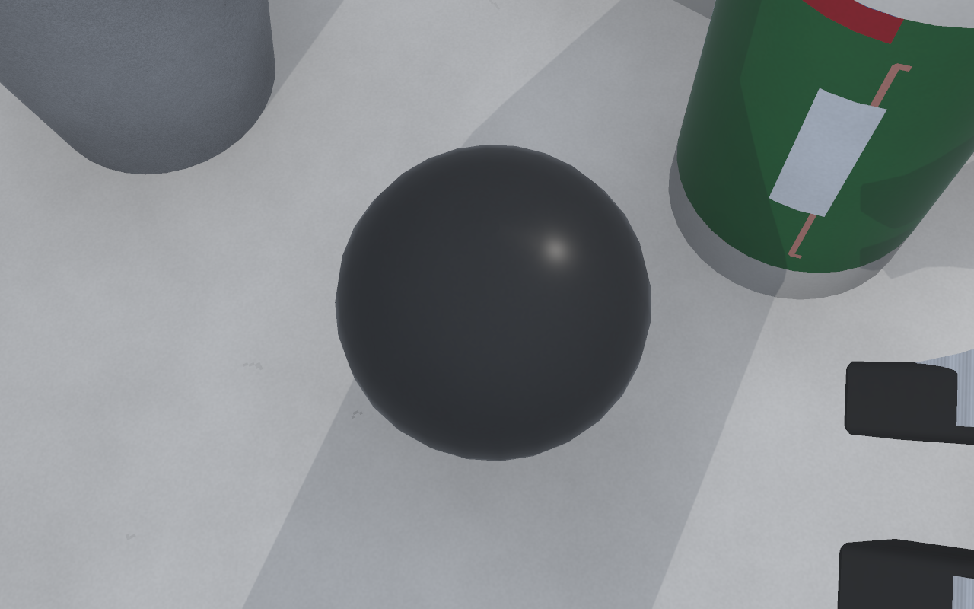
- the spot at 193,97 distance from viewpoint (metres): 0.24
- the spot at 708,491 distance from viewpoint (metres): 0.23
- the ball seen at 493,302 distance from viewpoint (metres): 0.18
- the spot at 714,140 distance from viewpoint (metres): 0.21
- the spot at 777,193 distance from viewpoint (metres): 0.21
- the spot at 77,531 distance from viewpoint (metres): 0.23
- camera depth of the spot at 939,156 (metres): 0.19
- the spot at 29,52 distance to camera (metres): 0.21
